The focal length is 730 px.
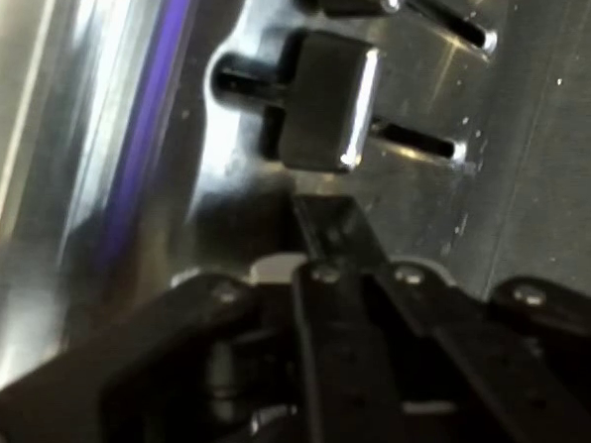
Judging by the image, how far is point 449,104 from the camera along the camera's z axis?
216 mm

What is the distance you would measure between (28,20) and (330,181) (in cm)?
8.4

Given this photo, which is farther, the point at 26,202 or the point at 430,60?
the point at 430,60

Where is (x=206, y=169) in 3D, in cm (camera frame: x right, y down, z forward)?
(-1.9, -1.1, 15.2)

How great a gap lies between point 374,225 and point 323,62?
0.197ft

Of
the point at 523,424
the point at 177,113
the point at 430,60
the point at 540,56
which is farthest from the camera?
the point at 540,56

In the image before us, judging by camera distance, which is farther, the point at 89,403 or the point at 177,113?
the point at 177,113

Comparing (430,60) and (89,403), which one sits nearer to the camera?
(89,403)

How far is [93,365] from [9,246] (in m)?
0.042

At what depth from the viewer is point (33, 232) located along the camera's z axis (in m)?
0.132

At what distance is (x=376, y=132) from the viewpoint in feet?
0.625

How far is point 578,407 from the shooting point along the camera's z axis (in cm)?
9.6

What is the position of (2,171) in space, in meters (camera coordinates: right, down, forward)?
(-0.053, -0.009, 0.127)

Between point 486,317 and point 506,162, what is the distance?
0.157 meters

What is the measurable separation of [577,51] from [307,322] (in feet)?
0.624

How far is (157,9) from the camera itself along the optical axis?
135 mm

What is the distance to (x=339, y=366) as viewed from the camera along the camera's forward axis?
0.322 feet

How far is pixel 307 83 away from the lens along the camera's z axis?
156mm

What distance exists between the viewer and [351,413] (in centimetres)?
9.0

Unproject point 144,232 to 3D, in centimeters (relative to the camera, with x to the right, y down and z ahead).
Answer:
(-3.1, 0.2, 14.7)

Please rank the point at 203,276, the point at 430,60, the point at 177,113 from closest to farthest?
the point at 203,276 < the point at 177,113 < the point at 430,60

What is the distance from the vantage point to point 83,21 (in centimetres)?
12.8

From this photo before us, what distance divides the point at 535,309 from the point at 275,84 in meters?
0.070
